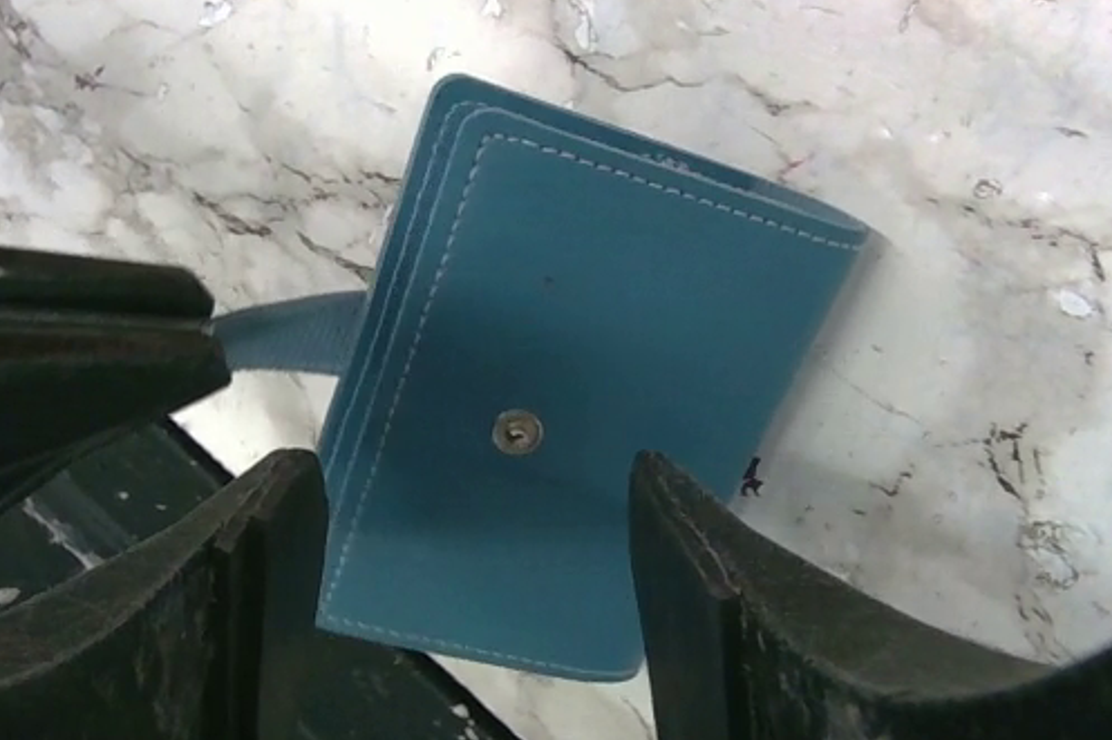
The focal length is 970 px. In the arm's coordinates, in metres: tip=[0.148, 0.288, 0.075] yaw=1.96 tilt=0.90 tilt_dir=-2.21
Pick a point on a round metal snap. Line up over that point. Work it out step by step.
Round metal snap: pixel (517, 425)
Spot straight below the gripper: (549, 441)
Gap right in the image ≈ -0.006 m
Gap up in the image ≈ 0.002 m
Image right, in the arm's axes = (cos(yaw), sin(yaw)) = (cos(1.96), sin(1.96)) = (-0.379, 0.925)
Image up, in the arm's axes = (-sin(yaw), cos(yaw)) = (-0.925, -0.379)
Move = gap right × image right + gap up × image up = -0.006 × (-0.379, 0.925) + 0.002 × (-0.925, -0.379) = (0.000, -0.006) m
Target = tip + move = (0.148, 0.288) + (0.000, -0.006) = (0.148, 0.282) m
Distance to move = √(0.000² + (-0.006)²) = 0.006 m
Lined up before moving (within 0.02 m)? 0.006 < 0.02, so yes
